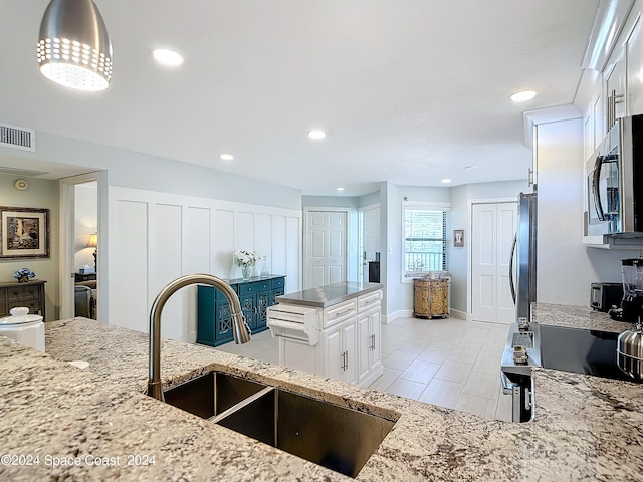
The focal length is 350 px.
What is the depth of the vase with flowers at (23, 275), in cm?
456.2
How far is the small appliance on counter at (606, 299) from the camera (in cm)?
233.2
